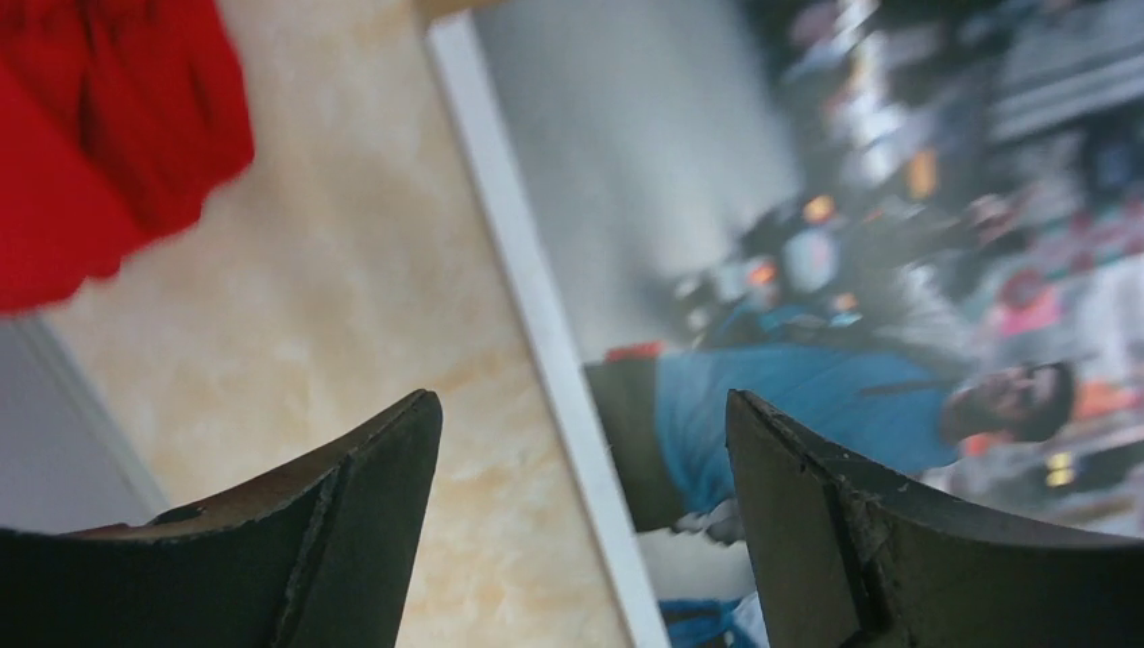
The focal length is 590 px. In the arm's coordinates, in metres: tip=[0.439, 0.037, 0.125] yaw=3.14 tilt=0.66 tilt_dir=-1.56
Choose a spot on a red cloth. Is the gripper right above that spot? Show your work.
Red cloth: pixel (124, 124)
Where the gripper would land: (584, 319)
Offset right in the picture ≈ -0.145 m
Offset up in the picture ≈ 0.073 m
Picture right, in the arm's axes = (cos(yaw), sin(yaw)) = (cos(3.14), sin(3.14)) = (-1.000, 0.002)
Picture up, in the arm's axes = (-sin(yaw), cos(yaw)) = (-0.002, -1.000)
Move = offset right × picture right + offset up × picture up = -0.145 × (-1.000, 0.002) + 0.073 × (-0.002, -1.000) = (0.145, -0.073) m
New position = tip + move = (0.439, 0.037) + (0.145, -0.073) = (0.584, -0.036) m
Distance to move = √(0.145² + (-0.073)²) = 0.162 m
Lined up (within 0.02 m)? 0.162 ≥ 0.02, so no
